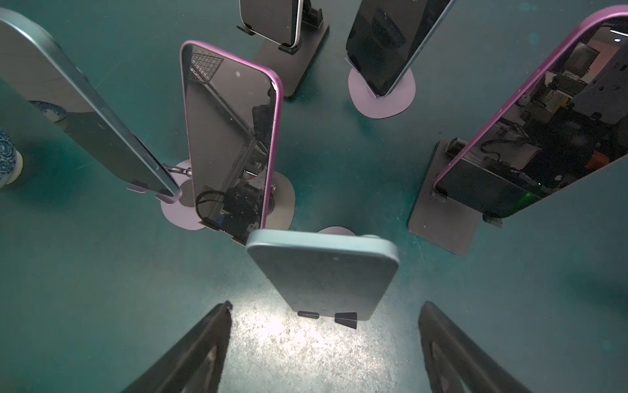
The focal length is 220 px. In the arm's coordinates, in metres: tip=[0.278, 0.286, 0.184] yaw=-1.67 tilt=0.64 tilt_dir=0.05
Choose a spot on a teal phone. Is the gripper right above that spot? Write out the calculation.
Teal phone: pixel (330, 274)
Where the gripper would land: (329, 292)
Gap right in the image ≈ 0.002 m
Gap up in the image ≈ 0.013 m
Image right, in the arm's axes = (cos(yaw), sin(yaw)) = (cos(-1.67), sin(-1.67)) = (-0.099, -0.995)
Image up, in the arm's axes = (-sin(yaw), cos(yaw)) = (0.995, -0.099)
Move = gap right × image right + gap up × image up = 0.002 × (-0.099, -0.995) + 0.013 × (0.995, -0.099) = (0.013, -0.003) m
Goal = tip + move = (0.278, 0.286) + (0.013, -0.003) = (0.291, 0.283) m
Distance to move = √(0.013² + (-0.003)²) = 0.013 m
Lined up (within 0.02 m)? 0.013 < 0.02, so yes
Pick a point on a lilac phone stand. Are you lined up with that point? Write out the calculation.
Lilac phone stand: pixel (376, 107)
Where the gripper would land: (329, 292)
Gap right in the image ≈ 0.050 m
Gap up in the image ≈ 0.177 m
Image right, in the arm's axes = (cos(yaw), sin(yaw)) = (cos(-1.67), sin(-1.67)) = (-0.099, -0.995)
Image up, in the arm's axes = (-sin(yaw), cos(yaw)) = (0.995, -0.099)
Move = gap right × image right + gap up × image up = 0.050 × (-0.099, -0.995) + 0.177 × (0.995, -0.099) = (0.171, -0.067) m
Goal = tip + move = (0.278, 0.286) + (0.171, -0.067) = (0.449, 0.219) m
Distance to move = √(0.171² + (-0.067)²) = 0.184 m
Lined up (within 0.02 m)? 0.184 ≥ 0.02, so no
